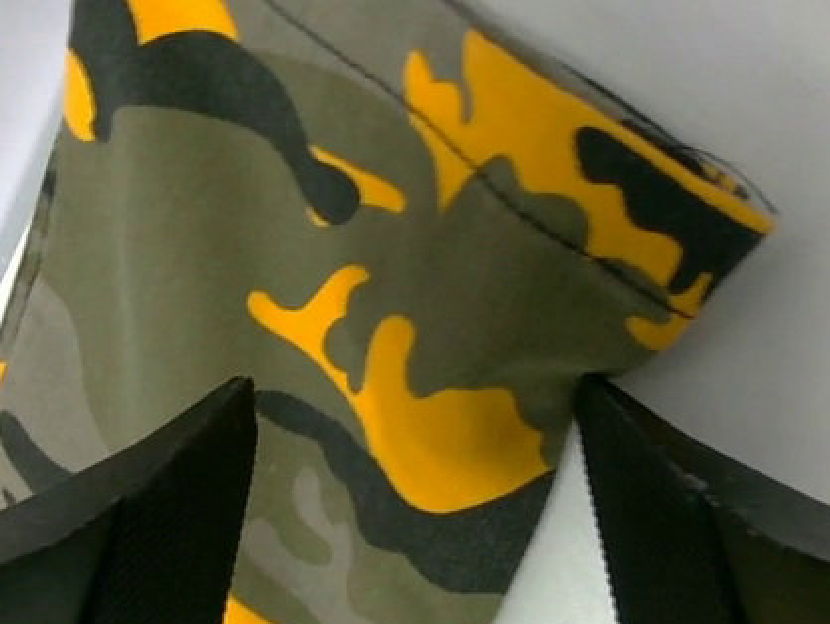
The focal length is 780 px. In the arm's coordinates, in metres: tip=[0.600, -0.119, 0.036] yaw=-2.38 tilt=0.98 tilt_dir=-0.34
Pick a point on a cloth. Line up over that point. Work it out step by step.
Cloth: pixel (390, 326)
Where the gripper would land: (441, 390)
Offset right in the picture ≈ -0.014 m
Offset up in the picture ≈ 0.012 m
Picture right, in the arm's axes = (cos(yaw), sin(yaw)) = (cos(-2.38), sin(-2.38)) = (-0.724, -0.690)
Picture up, in the arm's axes = (-sin(yaw), cos(yaw)) = (0.690, -0.724)
Move = offset right × picture right + offset up × picture up = -0.014 × (-0.724, -0.690) + 0.012 × (0.690, -0.724) = (0.018, 0.001) m
New position = tip + move = (0.600, -0.119) + (0.018, 0.001) = (0.618, -0.118) m
Distance to move = √(0.018² + 0.001²) = 0.018 m
Already lined up (within 0.02 m)? 0.018 < 0.02, so yes
